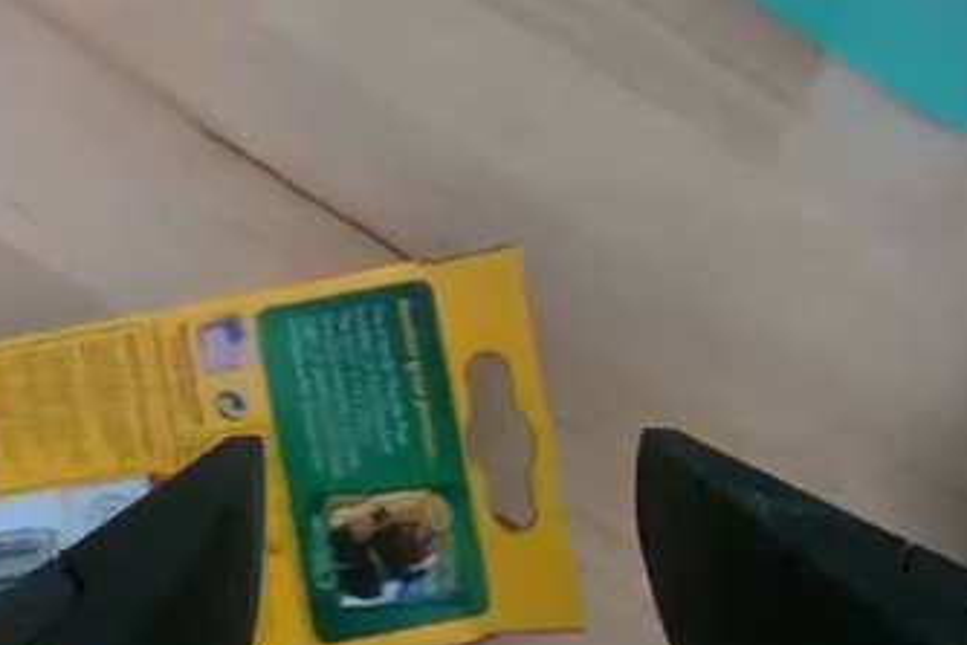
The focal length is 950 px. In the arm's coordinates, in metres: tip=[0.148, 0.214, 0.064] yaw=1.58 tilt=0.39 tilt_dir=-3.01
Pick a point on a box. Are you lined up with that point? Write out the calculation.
Box: pixel (363, 368)
Where the gripper would land: (457, 436)
Error right in the picture ≈ -0.016 m
Error up in the picture ≈ 0.012 m
Picture right, in the arm's axes = (cos(yaw), sin(yaw)) = (cos(1.58), sin(1.58)) = (-0.009, 1.000)
Picture up, in the arm's axes = (-sin(yaw), cos(yaw)) = (-1.000, -0.009)
Move = error right × picture right + error up × picture up = -0.016 × (-0.009, 1.000) + 0.012 × (-1.000, -0.009) = (-0.012, -0.016) m
New position = tip + move = (0.148, 0.214) + (-0.012, -0.016) = (0.136, 0.198) m
Length of the move = √((-0.012)² + (-0.016)²) = 0.02000 m
Lined up (within 0.02 m)? 0.02000 ≥ 0.02, so no
